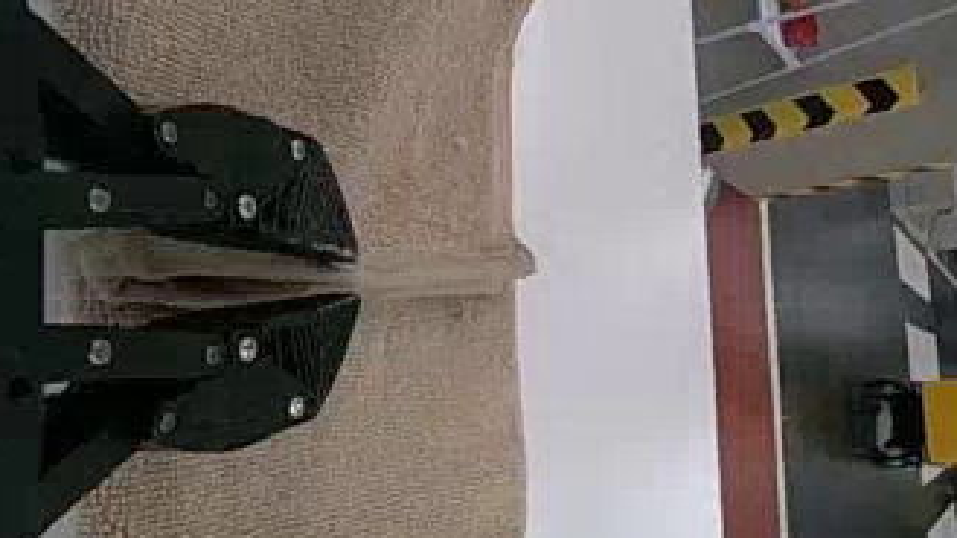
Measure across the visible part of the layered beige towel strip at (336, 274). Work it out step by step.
Actual size ≈ 15.0 cm
Endpoints: (77, 274), (516, 274)
Apparent size = 516 - 77 = 439 px
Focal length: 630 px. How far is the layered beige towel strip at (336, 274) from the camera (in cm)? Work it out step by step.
Depth = focal length × actual size / apparent size = 630 × 15.0 / 439 = 21.5 cm
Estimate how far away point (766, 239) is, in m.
3.099
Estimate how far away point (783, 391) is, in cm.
305.8
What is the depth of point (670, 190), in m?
0.452
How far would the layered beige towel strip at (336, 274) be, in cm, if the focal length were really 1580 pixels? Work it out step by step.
Depth = focal length × actual size / apparent size = 1580 × 15.0 / 439 = 54.0 cm
